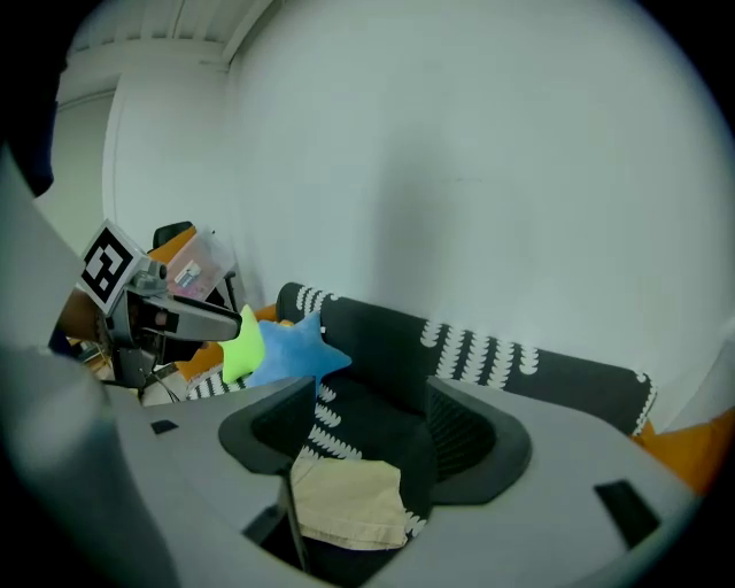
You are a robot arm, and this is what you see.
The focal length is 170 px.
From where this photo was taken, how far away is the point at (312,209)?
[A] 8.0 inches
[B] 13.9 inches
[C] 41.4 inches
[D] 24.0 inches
[D] 24.0 inches
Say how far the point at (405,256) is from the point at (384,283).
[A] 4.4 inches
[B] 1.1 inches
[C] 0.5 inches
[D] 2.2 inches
[A] 4.4 inches
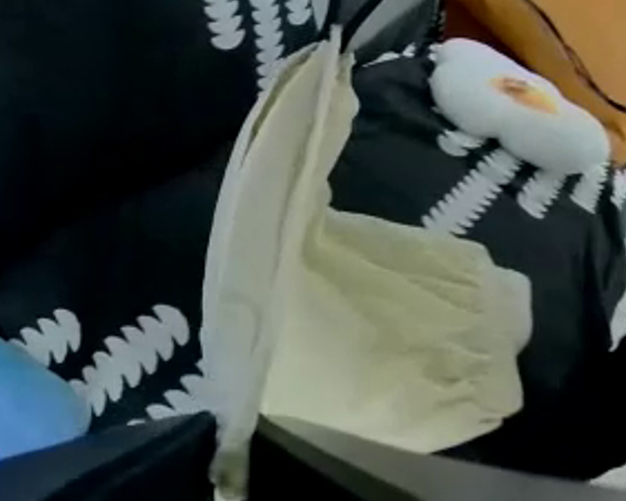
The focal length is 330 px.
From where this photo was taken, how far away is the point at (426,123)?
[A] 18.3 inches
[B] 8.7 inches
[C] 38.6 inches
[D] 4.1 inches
[A] 18.3 inches
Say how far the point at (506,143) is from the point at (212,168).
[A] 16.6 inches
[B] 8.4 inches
[A] 16.6 inches
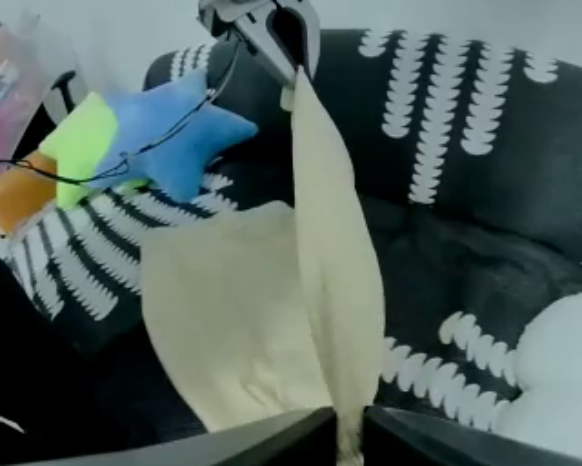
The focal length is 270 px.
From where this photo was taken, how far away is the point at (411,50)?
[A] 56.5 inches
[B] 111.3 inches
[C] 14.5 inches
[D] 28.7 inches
[C] 14.5 inches
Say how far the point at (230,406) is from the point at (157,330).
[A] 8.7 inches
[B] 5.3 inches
[B] 5.3 inches
